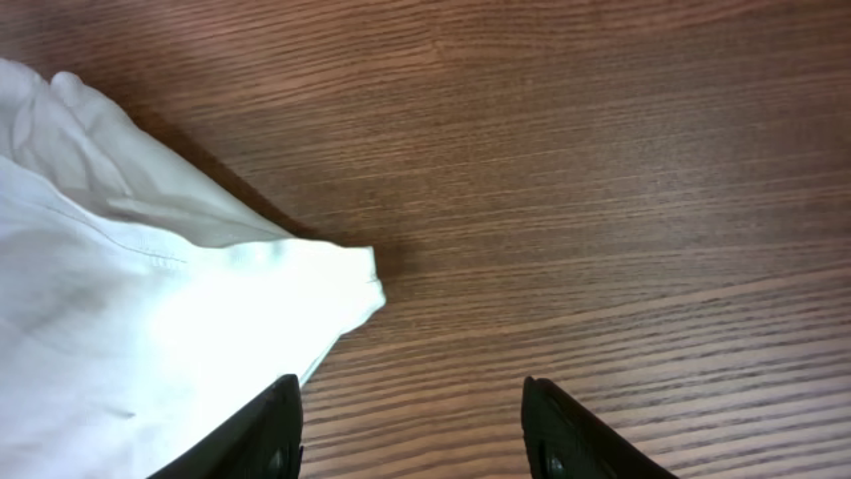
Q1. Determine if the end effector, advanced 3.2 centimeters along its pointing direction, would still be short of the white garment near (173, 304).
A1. Yes.

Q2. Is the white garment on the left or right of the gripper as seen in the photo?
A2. Left.

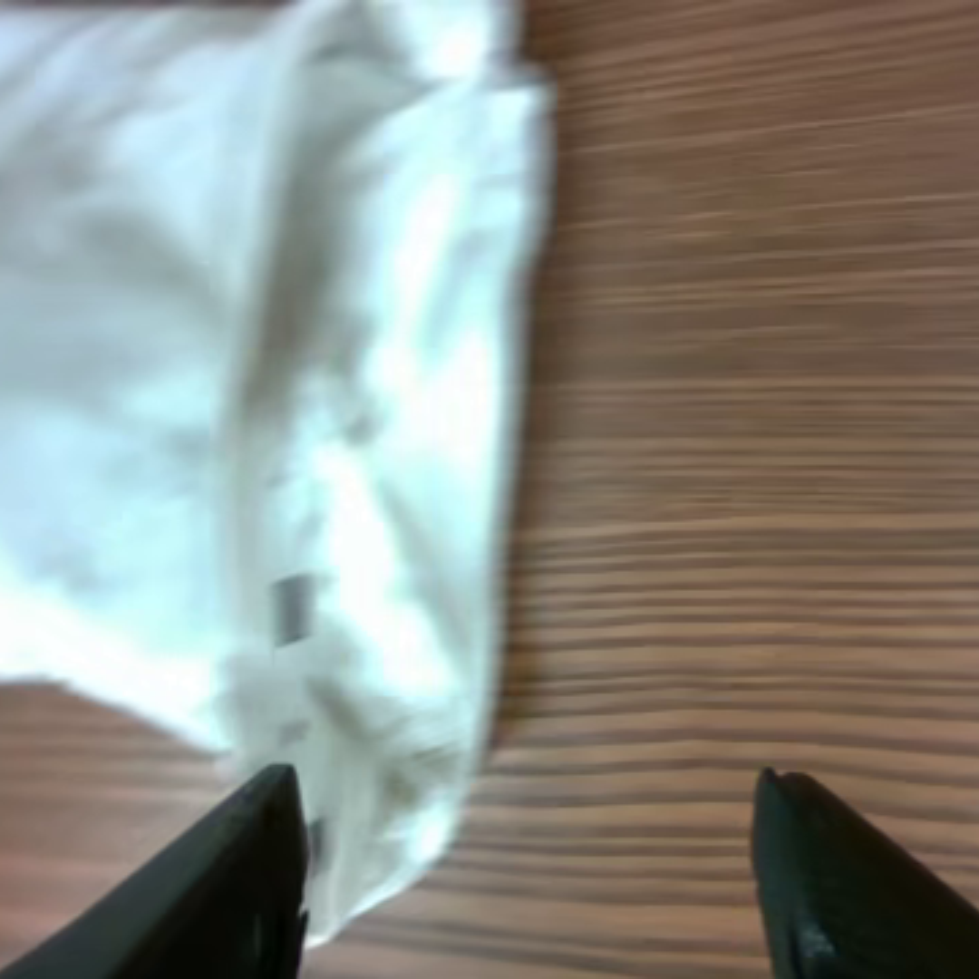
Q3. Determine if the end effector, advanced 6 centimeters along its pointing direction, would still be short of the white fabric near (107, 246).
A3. Yes.

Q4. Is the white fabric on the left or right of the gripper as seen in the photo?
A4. Left.

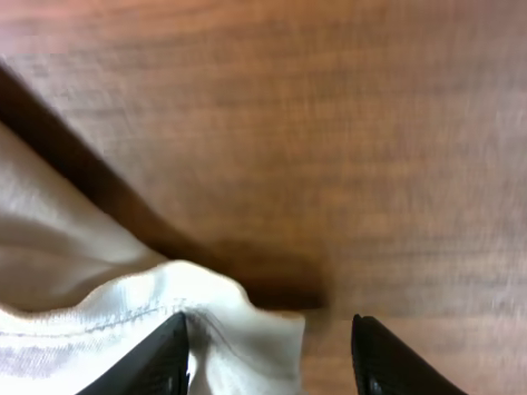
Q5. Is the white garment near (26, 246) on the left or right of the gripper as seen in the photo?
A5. Left.

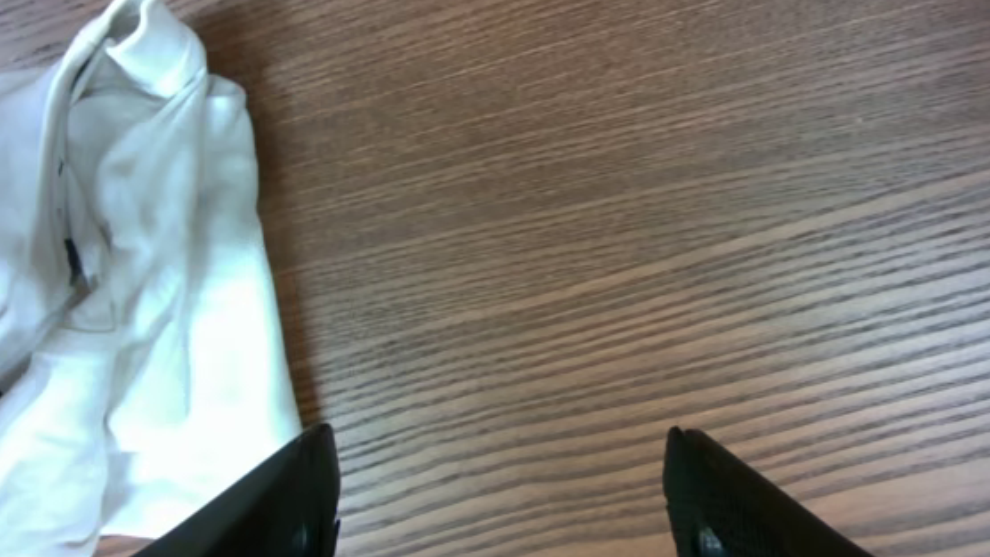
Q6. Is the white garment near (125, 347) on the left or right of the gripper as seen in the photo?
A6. Left.

